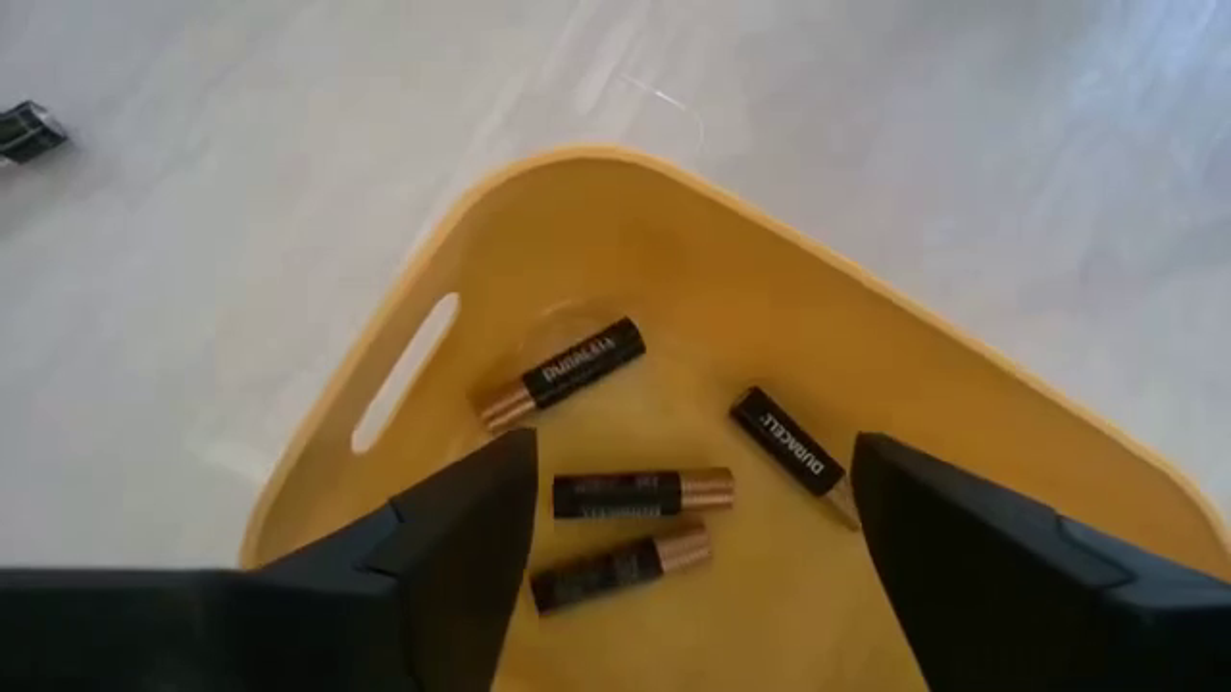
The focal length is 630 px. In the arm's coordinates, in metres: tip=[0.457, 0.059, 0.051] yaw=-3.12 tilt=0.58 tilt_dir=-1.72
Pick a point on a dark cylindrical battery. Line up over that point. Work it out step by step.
Dark cylindrical battery: pixel (643, 493)
Spot straight below the gripper: (643, 469)
Gap right in the picture ≈ 0.000 m
Gap up in the picture ≈ -0.005 m
Picture right, in the arm's axes = (cos(yaw), sin(yaw)) = (cos(-3.12), sin(-3.12)) = (-1.000, -0.022)
Picture up, in the arm's axes = (-sin(yaw), cos(yaw)) = (0.022, -1.000)
Move = gap right × picture right + gap up × picture up = 0.000 × (-1.000, -0.022) + (-0.005) × (0.022, -1.000) = (0.000, 0.005) m
New position = tip + move = (0.457, 0.059) + (0.000, 0.005) = (0.457, 0.064) m
Length of the move = √(0.000² + 0.005²) = 0.005 m
Already lined up (within 0.02 m)? 0.005 < 0.02, so yes
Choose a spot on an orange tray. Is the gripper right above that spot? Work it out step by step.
Orange tray: pixel (591, 237)
Spot straight below the gripper: (643, 469)
Gap right in the picture ≈ -0.014 m
Gap up in the picture ≈ 0.046 m
Picture right, in the arm's axes = (cos(yaw), sin(yaw)) = (cos(-3.12), sin(-3.12)) = (-1.000, -0.022)
Picture up, in the arm's axes = (-sin(yaw), cos(yaw)) = (0.022, -1.000)
Move = gap right × picture right + gap up × picture up = -0.014 × (-1.000, -0.022) + 0.046 × (0.022, -1.000) = (0.015, -0.046) m
New position = tip + move = (0.457, 0.059) + (0.015, -0.046) = (0.472, 0.013) m
Length of the move = √(0.015² + (-0.046)²) = 0.048 m
Lined up (within 0.02 m)? 0.048 ≥ 0.02, so no
